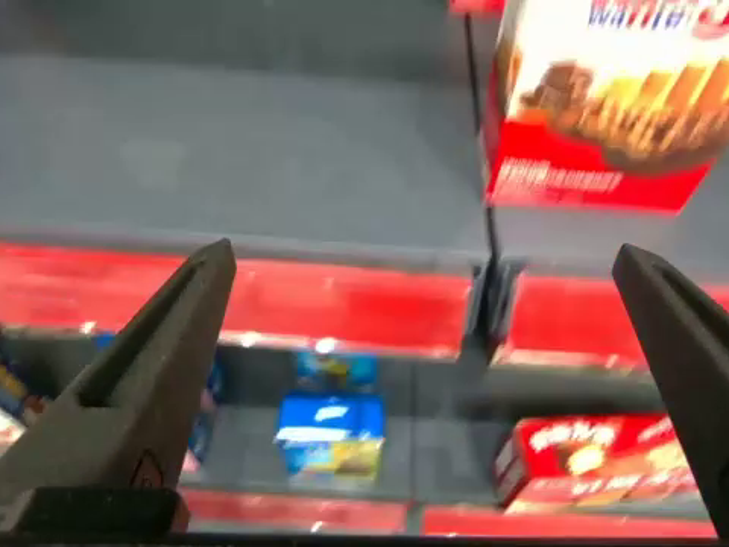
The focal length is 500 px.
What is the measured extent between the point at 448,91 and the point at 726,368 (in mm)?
248

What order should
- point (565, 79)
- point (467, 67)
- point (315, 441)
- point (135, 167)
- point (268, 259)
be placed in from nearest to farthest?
point (565, 79) < point (268, 259) < point (135, 167) < point (467, 67) < point (315, 441)

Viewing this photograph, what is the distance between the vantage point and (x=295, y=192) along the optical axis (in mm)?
241

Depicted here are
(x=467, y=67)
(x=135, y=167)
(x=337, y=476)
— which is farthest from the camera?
(x=337, y=476)

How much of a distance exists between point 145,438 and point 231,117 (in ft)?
0.757

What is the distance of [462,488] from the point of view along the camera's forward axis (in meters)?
0.544

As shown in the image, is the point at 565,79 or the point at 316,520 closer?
the point at 565,79

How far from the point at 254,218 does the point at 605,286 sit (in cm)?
15.9

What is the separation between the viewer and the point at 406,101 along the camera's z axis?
28.8cm

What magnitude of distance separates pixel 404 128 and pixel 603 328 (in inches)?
5.74

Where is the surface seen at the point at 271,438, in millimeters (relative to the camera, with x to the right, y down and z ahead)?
(-104, 186, 567)

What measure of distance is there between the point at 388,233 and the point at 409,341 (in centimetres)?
5.0

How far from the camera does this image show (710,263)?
21.3 centimetres

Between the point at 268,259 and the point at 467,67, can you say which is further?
the point at 467,67

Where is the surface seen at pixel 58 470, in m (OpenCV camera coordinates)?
(-0.040, 0.026, 0.067)

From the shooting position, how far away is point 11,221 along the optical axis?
0.745 feet

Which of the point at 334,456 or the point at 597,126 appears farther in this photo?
the point at 334,456

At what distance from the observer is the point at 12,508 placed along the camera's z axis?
0.062 m

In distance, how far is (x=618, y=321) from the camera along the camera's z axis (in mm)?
215

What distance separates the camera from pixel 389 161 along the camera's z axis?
0.255m

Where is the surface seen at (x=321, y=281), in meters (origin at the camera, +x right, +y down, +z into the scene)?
(-0.018, 0.004, 0.216)

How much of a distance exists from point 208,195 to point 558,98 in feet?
0.527

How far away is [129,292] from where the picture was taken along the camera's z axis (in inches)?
8.88
